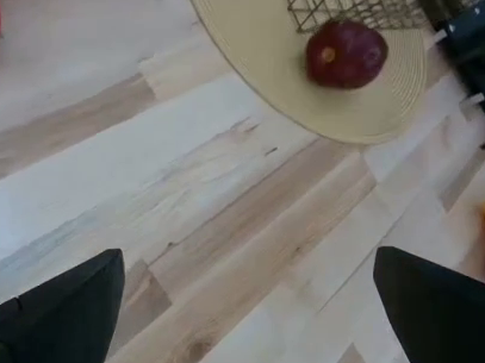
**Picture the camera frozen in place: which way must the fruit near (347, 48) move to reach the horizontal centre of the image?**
left

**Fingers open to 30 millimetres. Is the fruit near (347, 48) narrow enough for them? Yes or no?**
no

